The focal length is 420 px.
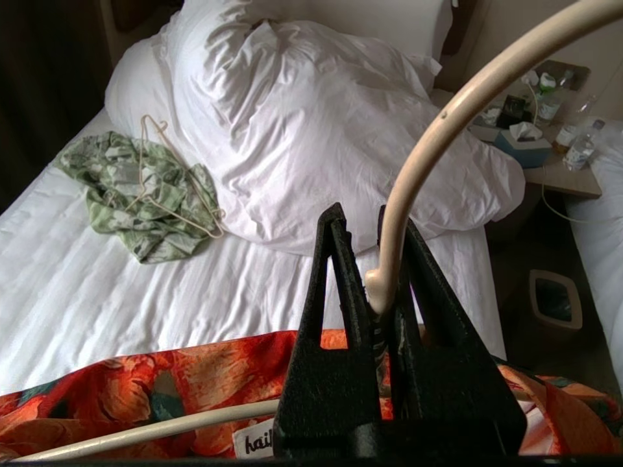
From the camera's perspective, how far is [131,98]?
1.129m

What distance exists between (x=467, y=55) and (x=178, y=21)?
1046 mm

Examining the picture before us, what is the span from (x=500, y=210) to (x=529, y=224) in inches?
34.62

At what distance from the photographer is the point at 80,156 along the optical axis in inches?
42.45

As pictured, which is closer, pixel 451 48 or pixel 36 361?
pixel 36 361

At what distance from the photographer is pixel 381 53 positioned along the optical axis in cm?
119.4

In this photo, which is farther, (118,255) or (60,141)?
(60,141)

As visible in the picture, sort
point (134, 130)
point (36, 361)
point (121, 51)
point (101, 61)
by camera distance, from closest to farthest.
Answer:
point (36, 361) < point (134, 130) < point (121, 51) < point (101, 61)

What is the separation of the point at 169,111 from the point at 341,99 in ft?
1.456

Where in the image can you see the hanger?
[437,135]

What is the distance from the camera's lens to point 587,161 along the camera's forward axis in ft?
4.839

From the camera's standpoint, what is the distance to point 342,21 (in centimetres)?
128.7

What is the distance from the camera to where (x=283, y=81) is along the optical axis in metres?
0.921

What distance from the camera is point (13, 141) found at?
5.586ft

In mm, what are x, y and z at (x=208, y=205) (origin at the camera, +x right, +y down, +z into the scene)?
(-238, -66, 993)

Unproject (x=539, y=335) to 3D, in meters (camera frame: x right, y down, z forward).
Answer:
(0.741, 0.330, 1.315)

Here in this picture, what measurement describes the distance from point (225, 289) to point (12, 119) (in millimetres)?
1409

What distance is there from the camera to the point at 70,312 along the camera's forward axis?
33.64 inches
